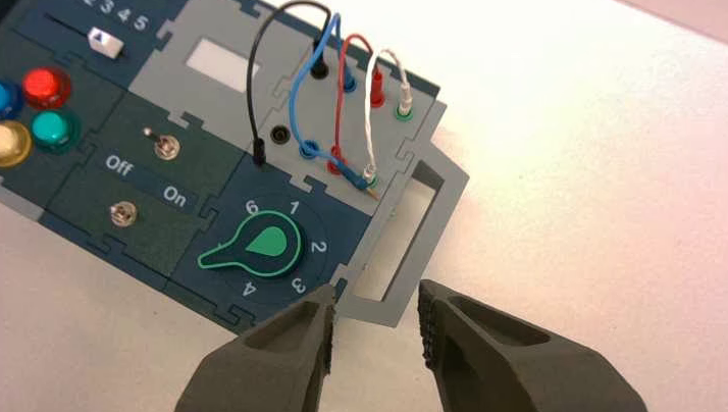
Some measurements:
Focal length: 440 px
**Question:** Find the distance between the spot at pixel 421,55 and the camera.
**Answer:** The camera is separated from the spot at pixel 421,55 by 41.8 cm.

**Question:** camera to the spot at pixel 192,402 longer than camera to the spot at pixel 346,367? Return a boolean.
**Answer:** false

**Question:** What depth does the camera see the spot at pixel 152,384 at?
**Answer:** The photo places the spot at pixel 152,384 at a depth of 34.4 cm.

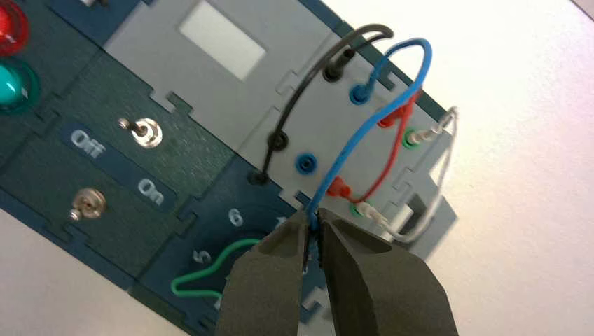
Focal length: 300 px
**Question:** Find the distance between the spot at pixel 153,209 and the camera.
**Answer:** The camera is separated from the spot at pixel 153,209 by 18.1 cm.

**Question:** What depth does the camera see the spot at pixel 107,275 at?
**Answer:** The photo places the spot at pixel 107,275 at a depth of 18.0 cm.

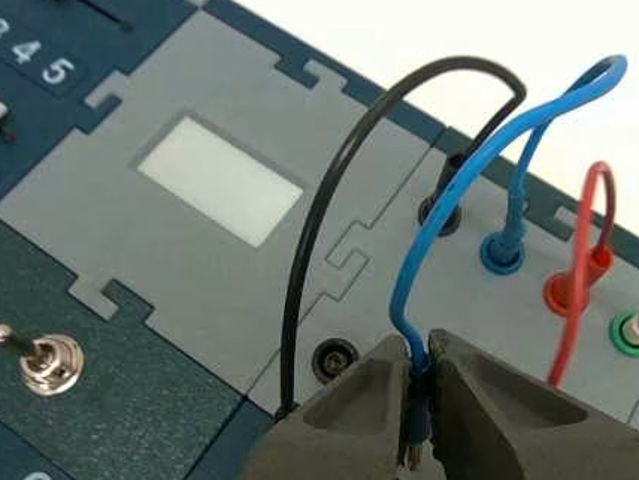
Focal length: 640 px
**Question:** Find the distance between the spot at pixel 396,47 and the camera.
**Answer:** The camera is separated from the spot at pixel 396,47 by 32.9 cm.

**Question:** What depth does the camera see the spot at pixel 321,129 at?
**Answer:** The photo places the spot at pixel 321,129 at a depth of 21.3 cm.

